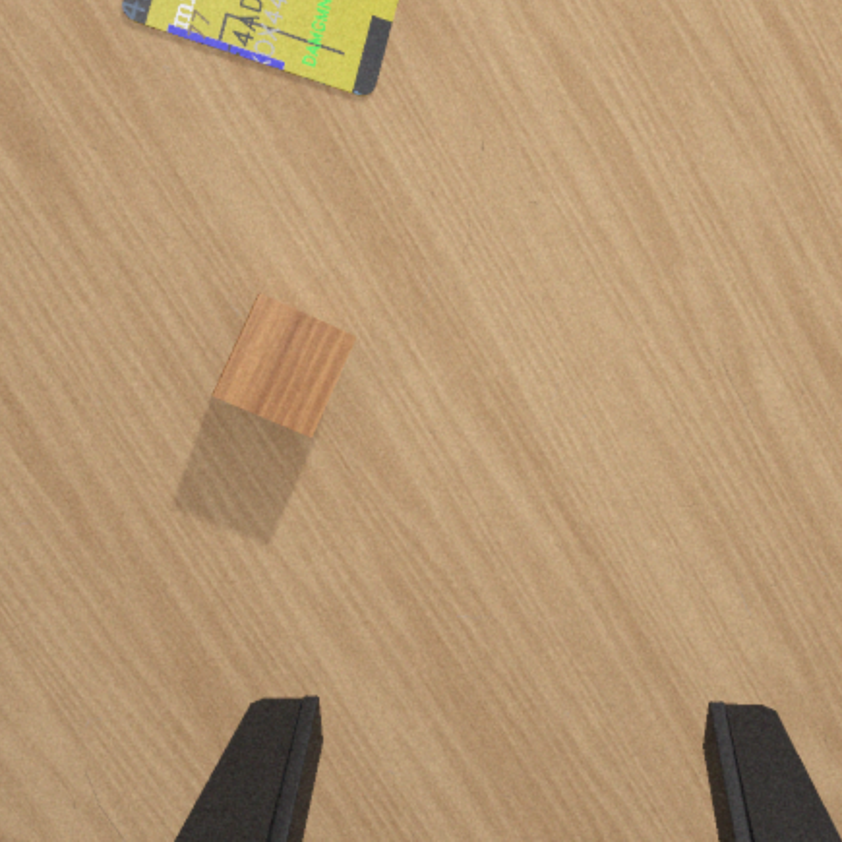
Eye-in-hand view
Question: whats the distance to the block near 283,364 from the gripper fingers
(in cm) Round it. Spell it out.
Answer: Eleven centimetres.

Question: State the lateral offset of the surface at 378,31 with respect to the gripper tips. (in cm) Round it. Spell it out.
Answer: Three centimetres to the left.

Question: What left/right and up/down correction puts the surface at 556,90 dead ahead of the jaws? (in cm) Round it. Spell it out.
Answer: One centimetre to the right, then three centimetres up.

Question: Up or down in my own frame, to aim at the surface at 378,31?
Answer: Up.

